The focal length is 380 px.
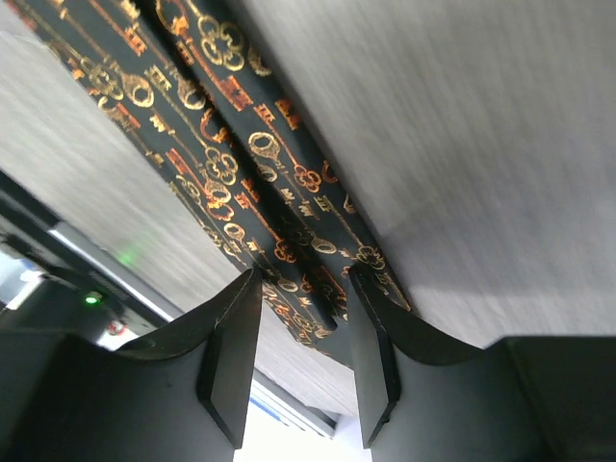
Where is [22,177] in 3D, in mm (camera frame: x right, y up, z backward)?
(-162, 30, -210)

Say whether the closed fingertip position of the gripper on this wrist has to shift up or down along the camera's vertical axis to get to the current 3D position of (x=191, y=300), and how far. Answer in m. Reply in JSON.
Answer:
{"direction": "down", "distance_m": 0.031}

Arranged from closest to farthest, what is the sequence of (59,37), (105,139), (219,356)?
(219,356)
(59,37)
(105,139)

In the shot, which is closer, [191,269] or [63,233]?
[191,269]

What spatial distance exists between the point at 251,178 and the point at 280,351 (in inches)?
7.13

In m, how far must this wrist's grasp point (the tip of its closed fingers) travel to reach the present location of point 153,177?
0.075

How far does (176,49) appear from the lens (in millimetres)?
98

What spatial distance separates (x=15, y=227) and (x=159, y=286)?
0.366 ft

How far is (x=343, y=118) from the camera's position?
0.099 m

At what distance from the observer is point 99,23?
0.098m

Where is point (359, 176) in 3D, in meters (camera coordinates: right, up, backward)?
(0.015, 0.016, -0.112)

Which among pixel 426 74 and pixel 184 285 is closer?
pixel 426 74

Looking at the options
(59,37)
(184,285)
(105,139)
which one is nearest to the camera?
(59,37)

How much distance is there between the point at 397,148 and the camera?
0.100 meters

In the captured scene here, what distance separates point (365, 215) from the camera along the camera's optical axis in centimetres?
12.5

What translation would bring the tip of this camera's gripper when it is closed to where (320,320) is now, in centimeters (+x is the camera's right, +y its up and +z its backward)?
(0.7, -2.1, -1.3)

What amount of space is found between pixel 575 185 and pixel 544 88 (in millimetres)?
27

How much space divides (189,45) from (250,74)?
18 mm

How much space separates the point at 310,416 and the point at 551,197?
39.6cm

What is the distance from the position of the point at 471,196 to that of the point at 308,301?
78mm

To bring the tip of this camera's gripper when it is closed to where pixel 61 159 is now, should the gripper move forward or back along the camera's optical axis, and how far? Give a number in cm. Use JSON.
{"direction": "forward", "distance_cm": 2.7}

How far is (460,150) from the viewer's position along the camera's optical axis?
0.305ft

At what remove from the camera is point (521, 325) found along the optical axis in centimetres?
13.8

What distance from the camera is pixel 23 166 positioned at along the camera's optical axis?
7.81 inches

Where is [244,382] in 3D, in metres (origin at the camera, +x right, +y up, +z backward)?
(-0.019, -0.045, -0.111)

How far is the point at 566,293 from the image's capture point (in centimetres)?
11.6

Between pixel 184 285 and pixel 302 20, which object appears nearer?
pixel 302 20
